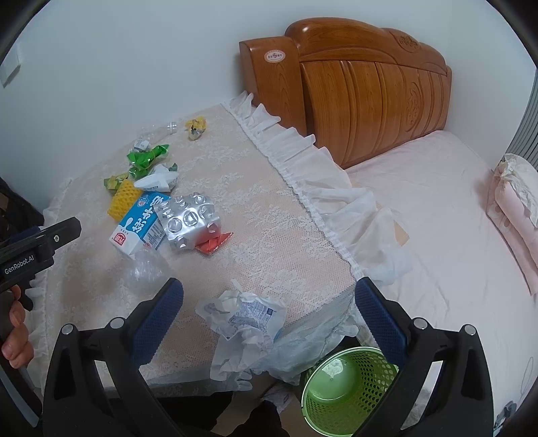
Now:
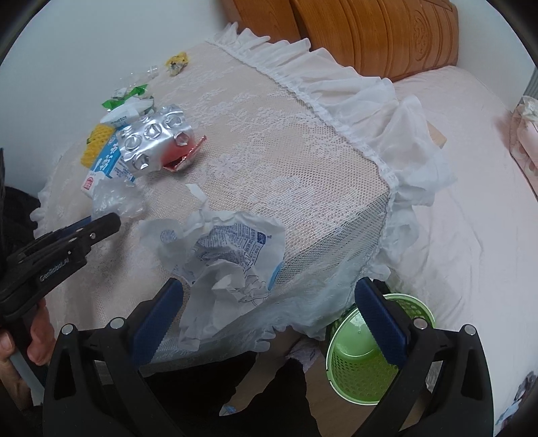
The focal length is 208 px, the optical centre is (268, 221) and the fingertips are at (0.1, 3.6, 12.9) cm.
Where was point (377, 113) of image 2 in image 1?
[358, 221]
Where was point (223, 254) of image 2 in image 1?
[247, 322]
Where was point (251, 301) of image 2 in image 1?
[264, 350]
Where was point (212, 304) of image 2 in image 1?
[241, 351]
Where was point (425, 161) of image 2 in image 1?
[385, 262]
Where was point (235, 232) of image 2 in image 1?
[253, 306]
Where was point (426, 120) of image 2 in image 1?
[394, 224]
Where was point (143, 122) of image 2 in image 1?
[181, 205]
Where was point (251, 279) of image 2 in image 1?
[266, 337]
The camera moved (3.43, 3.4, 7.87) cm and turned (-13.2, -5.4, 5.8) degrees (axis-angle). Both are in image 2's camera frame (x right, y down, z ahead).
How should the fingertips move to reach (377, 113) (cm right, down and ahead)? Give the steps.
Match in image 1: (358, 221)
Lens distortion: too large to triangulate
Estimated depth ~ 15.7 cm
Right of the camera ~ 10.3 cm
Down from the camera ~ -10.2 cm
From the fingertips = (right, down, depth) - fingertips = (10.3, -10.2, 15.7) - (0.1, 3.6, 12.9) = (10.2, -13.8, 2.8) cm
Is that point where the fingertips would close? no
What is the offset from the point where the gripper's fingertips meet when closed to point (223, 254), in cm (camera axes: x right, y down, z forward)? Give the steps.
Match in image 1: (247, 322)
Lens distortion: small
With the camera's turn undone = (247, 322) rotated by (13.2, 5.4, -5.8) degrees = (275, 268)
Parallax in x = 275 - 223 = 52 px
Pixels from centre = 275 - 268 = 7 px
Depth = (focal length * move right - pixels from centre * move ahead) / parallax = (208 * 3.43 - 7 * 7.87) / 52 = (713.44 - 55.09) / 52 = 658.35 / 52 = 12.7 cm
Right of the camera = (x - centre x) * depth / focal length = (223 - 268) * 12.7 / 208 = -2.7 cm
Down from the camera = (y - centre y) * depth / focal length = (254 - 221) * 12.7 / 208 = 2.0 cm
From the fingertips = (right, down, depth) - fingertips = (-2.7, 2.0, 12.7) - (0.1, 3.6, 12.9) = (-2.8, -1.6, -0.2) cm
Is that point where the fingertips would close? maybe
